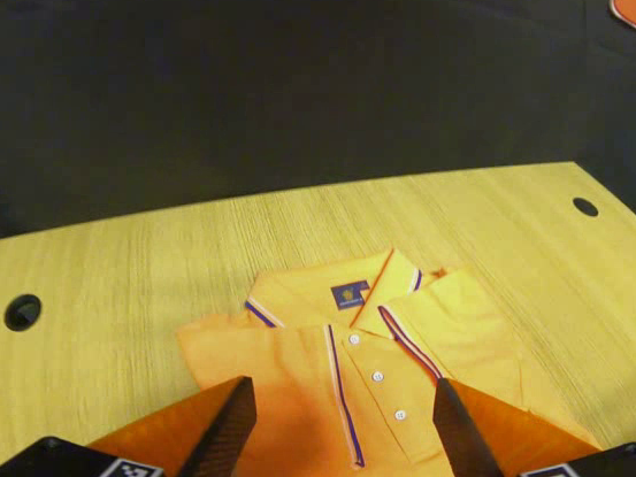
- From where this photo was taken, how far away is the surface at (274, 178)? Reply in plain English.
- The depth of the surface at (274, 178) is 0.50 metres.
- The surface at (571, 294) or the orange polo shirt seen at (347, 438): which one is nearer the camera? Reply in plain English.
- The surface at (571, 294) and the orange polo shirt seen at (347, 438) differ in depth, and the closer of them is the orange polo shirt seen at (347, 438).
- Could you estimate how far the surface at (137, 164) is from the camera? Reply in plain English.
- Seen from the camera, the surface at (137, 164) lies at a depth of 0.41 metres.
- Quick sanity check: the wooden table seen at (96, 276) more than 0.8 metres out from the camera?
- no
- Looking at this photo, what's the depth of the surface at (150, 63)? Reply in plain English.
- The distance between the camera and the surface at (150, 63) comes out to 0.32 metres.
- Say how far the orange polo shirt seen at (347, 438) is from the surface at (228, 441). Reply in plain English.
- Straight-line distance, the orange polo shirt seen at (347, 438) to the surface at (228, 441): 0.19 metres.
